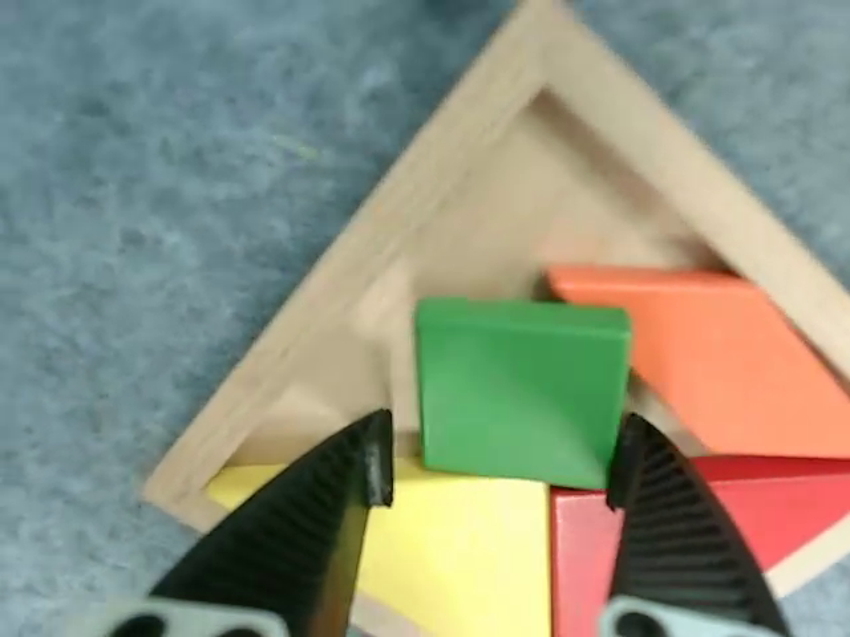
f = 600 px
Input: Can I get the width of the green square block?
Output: 3.8 centimeters.
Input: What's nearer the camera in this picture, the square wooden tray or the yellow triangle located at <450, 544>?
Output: The square wooden tray.
